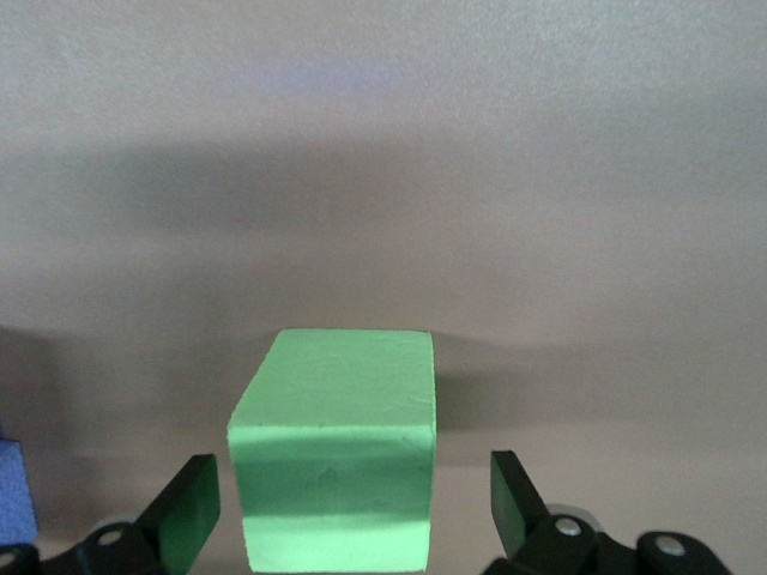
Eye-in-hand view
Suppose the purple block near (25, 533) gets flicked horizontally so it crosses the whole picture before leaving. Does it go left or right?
right

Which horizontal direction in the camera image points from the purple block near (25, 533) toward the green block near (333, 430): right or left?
right

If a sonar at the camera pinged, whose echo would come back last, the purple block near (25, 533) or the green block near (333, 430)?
the purple block

